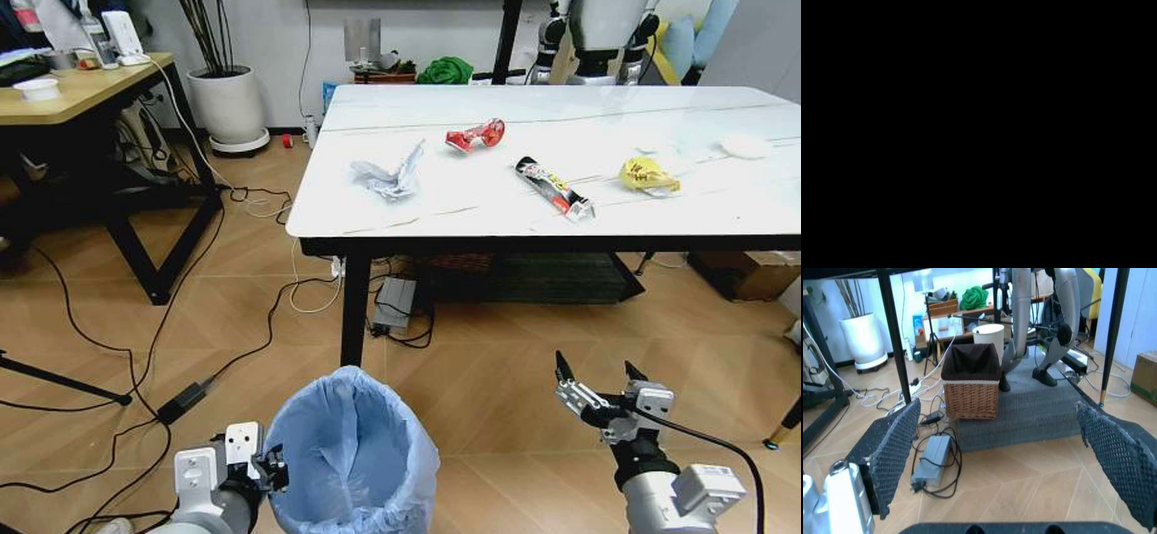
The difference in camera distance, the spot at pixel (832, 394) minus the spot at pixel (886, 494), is 1.54 meters.
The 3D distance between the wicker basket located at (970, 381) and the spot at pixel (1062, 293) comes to 0.60 meters.
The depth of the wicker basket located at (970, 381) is 0.93 meters.
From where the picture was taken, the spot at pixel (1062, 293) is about 0.95 meters away.
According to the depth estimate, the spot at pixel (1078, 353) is 1.63 meters from the camera.
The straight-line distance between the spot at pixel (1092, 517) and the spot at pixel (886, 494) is 0.84 meters.
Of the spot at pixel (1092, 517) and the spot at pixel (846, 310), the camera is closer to the spot at pixel (1092, 517).
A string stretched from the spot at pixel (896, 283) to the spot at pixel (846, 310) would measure 0.73 meters.
